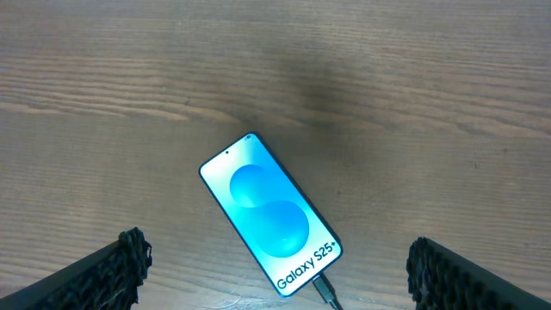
Q1. What's the straight distance from the phone seen at (286, 232) over to the thin connector seen at (322, 284)? Reply in plain English.
A1. Close to 5.8 cm.

Q2. So how far away from us is the thin connector in this picture? Reply in plain English.
A2. Estimated at 26.2 cm.

Q3. To grasp the phone, what opening width is needed? Reply in plain English.
A3. 7.5 cm, roughly.

